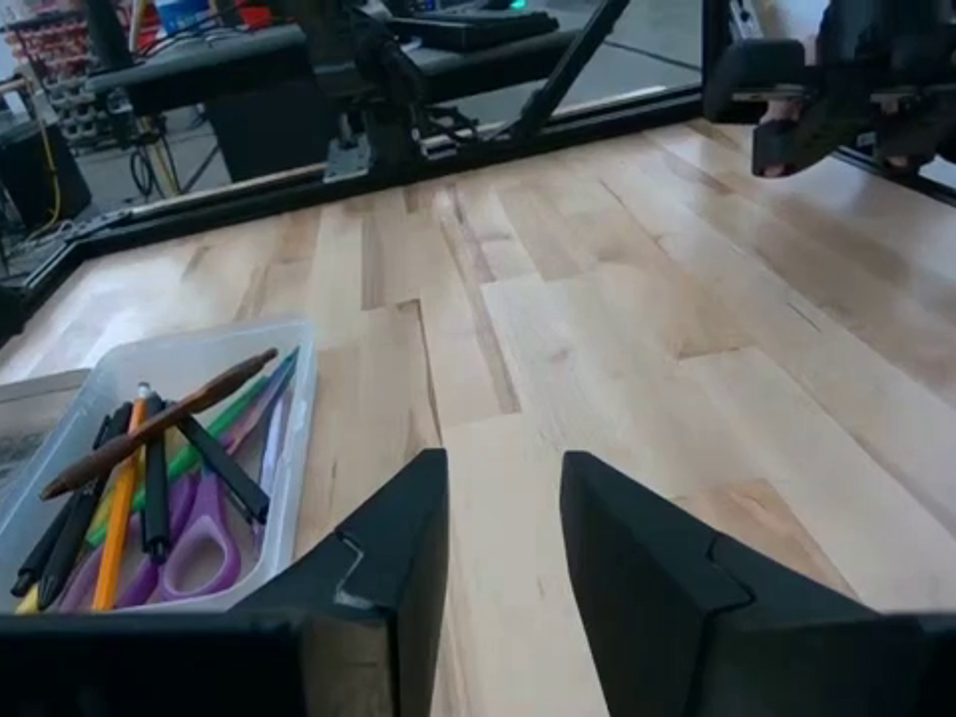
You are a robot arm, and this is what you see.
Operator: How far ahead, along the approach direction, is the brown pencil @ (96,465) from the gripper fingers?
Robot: Approximately 19.0 cm.
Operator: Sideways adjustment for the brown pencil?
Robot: Left: 18.8 cm.
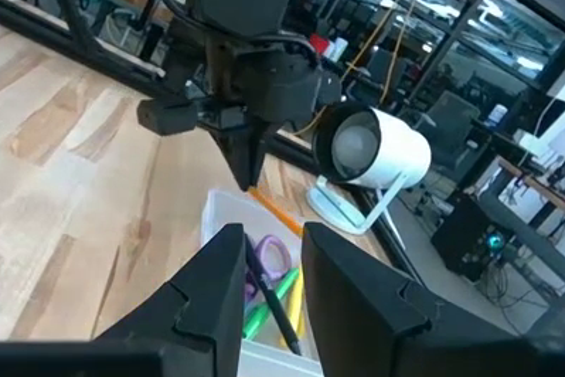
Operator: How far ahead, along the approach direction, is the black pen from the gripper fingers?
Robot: Approximately 25.4 cm.
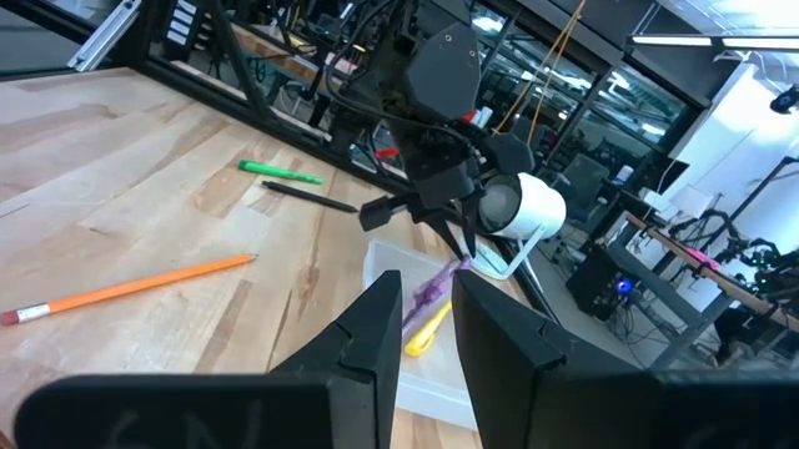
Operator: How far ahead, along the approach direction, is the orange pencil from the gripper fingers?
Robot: Approximately 10.9 cm.
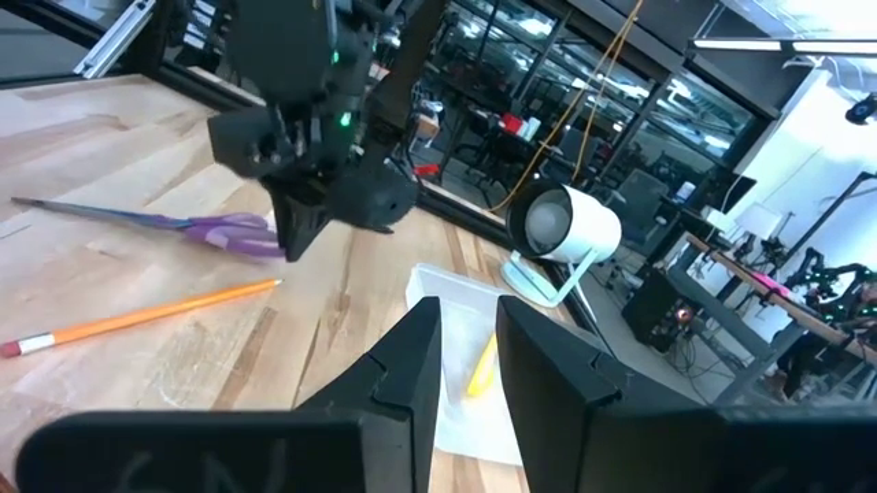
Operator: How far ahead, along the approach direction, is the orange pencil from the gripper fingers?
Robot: Approximately 10.7 cm.
